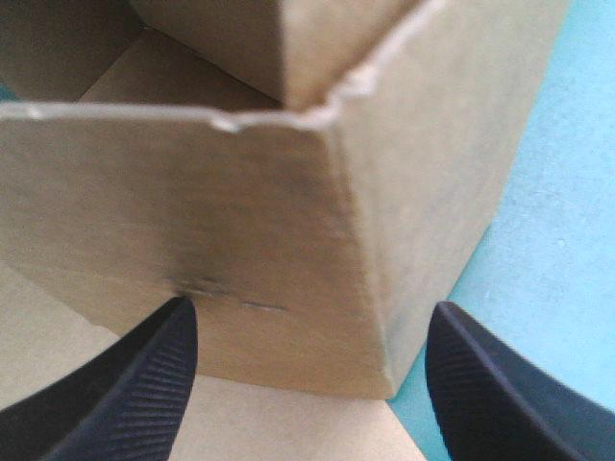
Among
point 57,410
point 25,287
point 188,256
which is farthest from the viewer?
point 25,287

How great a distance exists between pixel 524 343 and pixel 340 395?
3.30 inches

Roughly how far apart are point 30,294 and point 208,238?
23.8 centimetres

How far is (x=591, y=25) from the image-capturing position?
0.28m

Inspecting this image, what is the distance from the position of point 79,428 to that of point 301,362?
0.11 m

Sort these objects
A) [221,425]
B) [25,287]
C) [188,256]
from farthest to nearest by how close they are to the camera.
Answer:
[25,287]
[221,425]
[188,256]

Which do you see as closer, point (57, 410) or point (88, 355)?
point (57, 410)

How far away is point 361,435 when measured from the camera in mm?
208

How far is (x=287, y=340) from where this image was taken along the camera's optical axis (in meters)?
0.14

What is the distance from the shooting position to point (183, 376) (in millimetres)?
110

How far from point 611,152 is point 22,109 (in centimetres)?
26.1

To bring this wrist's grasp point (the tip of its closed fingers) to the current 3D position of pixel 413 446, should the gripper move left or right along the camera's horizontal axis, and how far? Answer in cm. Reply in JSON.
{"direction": "right", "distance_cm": 4.4}

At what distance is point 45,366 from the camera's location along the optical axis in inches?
9.96

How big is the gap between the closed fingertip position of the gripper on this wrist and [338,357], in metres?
0.03

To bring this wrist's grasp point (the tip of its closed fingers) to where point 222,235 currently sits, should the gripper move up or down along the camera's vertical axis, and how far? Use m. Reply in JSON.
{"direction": "up", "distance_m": 0.027}

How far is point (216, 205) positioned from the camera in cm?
7.5

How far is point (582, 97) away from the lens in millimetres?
259

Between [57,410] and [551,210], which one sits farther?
[551,210]

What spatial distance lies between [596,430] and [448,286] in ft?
0.46

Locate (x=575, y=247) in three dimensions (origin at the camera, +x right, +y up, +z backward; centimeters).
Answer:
(12.6, -1.9, -22.4)

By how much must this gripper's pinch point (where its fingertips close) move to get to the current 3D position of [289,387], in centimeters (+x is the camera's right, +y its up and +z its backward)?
(-0.9, -4.9, -9.2)

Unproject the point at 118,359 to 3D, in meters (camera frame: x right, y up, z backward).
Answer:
(-0.034, -0.028, -0.087)

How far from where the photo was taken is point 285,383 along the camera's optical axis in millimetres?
209

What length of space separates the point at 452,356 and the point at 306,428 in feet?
0.44

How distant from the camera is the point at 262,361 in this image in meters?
0.18

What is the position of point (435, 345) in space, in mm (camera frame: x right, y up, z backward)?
(31, -33, -113)
